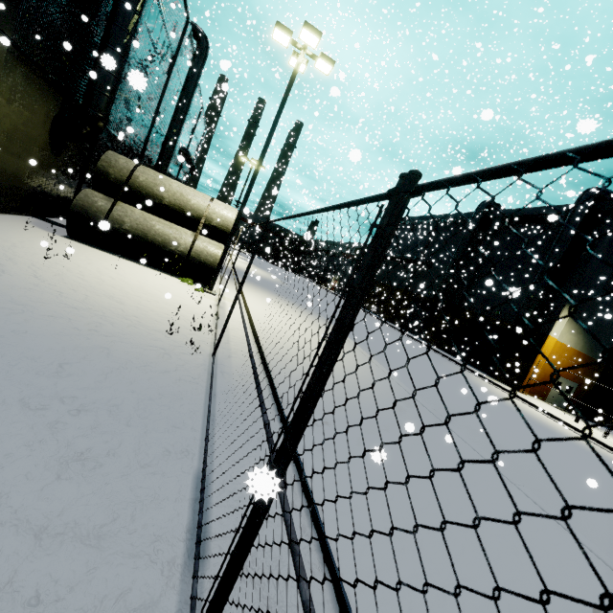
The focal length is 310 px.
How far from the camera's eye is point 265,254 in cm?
7588

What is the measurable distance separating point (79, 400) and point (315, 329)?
410 inches

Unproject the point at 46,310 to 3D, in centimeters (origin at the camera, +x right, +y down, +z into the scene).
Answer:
(-457, 8, 539)

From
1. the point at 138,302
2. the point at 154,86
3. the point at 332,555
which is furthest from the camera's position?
the point at 154,86

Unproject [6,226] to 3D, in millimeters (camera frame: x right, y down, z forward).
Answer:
(-9299, -2477, 9492)

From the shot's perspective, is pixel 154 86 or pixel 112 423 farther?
pixel 154 86

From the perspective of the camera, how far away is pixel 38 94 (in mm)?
10727

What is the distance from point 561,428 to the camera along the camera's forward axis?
1742cm

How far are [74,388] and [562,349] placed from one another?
31.9 metres

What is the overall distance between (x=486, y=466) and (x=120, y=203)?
47.7ft

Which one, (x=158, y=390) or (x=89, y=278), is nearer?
(x=158, y=390)

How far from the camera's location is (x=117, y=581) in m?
2.11

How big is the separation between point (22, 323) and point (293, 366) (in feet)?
16.7

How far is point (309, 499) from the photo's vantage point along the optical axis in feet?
11.5

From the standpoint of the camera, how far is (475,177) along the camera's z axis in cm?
102

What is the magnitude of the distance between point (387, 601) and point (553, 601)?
2393 mm

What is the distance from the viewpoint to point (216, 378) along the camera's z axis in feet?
18.3

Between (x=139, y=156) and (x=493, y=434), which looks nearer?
(x=493, y=434)

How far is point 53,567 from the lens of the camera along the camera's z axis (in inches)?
80.1

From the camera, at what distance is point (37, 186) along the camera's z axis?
12555 millimetres

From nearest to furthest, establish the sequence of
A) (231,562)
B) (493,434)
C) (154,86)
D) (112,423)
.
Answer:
1. (231,562)
2. (112,423)
3. (493,434)
4. (154,86)

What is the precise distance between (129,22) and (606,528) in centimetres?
2147

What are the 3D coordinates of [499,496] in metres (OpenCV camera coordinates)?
(3.41, 3.36, 5.41)
